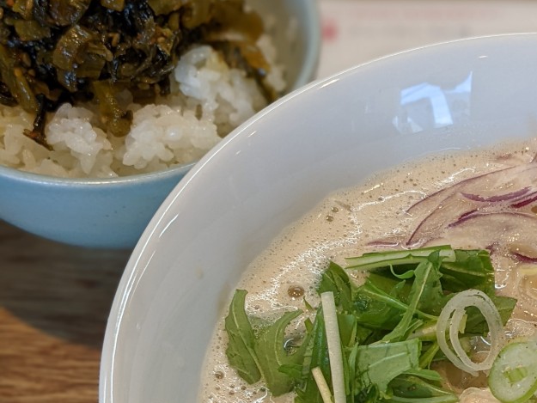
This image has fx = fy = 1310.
pixel x=473, y=398 range from camera: 295 mm
depth reading for pixel x=313, y=241: 332 mm
distance camera to the mizuna greens near x=364, y=344: 300 mm
pixel x=63, y=144 observed depth: 345 mm
depth reading for pixel x=19, y=55: 339 mm
line length the mizuna greens near x=364, y=344 to pixel x=313, y=241: 44 mm
dist pixel x=473, y=398 to pixel x=19, y=55: 151 mm
